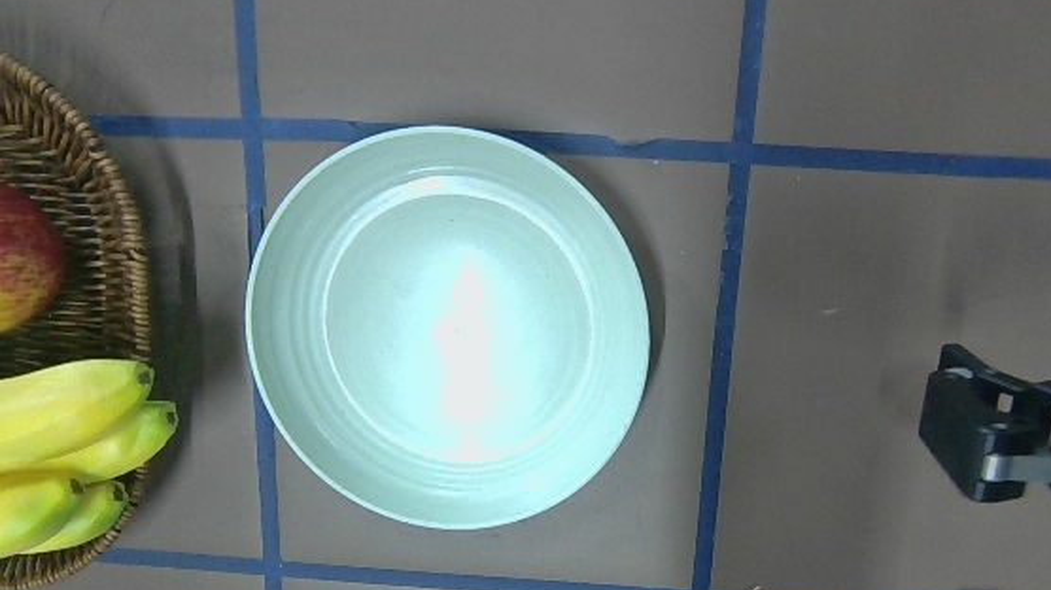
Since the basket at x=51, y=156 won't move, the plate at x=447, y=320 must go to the left in the image to meet it.
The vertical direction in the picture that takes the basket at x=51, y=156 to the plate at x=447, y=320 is down.
